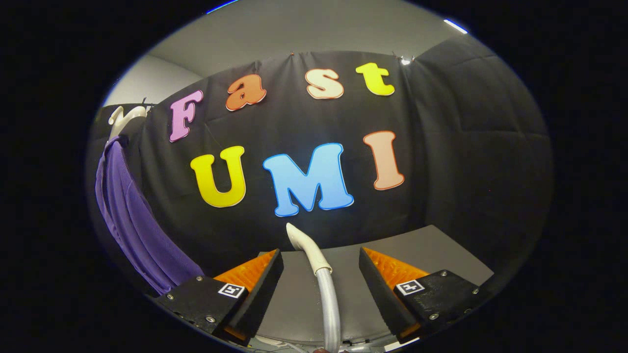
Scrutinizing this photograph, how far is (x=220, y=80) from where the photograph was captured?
593 mm

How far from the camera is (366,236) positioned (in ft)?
2.321

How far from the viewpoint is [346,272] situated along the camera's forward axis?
0.296 metres

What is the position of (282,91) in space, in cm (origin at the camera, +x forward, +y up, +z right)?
(63.1, 49.7, -17.2)

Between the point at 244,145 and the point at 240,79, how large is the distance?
0.454m

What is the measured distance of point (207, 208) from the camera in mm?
640

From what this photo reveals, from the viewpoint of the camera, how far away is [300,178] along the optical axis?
2.179 ft

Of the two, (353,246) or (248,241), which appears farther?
(248,241)

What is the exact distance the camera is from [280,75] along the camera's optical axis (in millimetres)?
623

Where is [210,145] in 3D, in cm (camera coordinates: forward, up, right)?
(62.5, 20.6, -51.7)

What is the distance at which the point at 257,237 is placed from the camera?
0.671m

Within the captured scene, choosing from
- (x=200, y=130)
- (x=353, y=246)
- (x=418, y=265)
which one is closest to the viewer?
(x=418, y=265)

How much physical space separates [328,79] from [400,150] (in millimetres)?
532

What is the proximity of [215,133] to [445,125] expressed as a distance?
108.7cm

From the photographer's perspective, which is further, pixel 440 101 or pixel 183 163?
pixel 183 163

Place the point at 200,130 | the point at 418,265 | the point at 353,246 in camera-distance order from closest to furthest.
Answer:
the point at 418,265
the point at 353,246
the point at 200,130

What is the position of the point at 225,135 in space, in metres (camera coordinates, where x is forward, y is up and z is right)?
(0.629, 0.253, -0.435)

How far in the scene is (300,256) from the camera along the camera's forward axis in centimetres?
37.8

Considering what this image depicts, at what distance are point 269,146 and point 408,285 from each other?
2.253 ft

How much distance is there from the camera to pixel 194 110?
23.25 inches

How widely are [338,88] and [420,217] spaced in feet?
2.856

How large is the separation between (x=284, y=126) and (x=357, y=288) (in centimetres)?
69.4
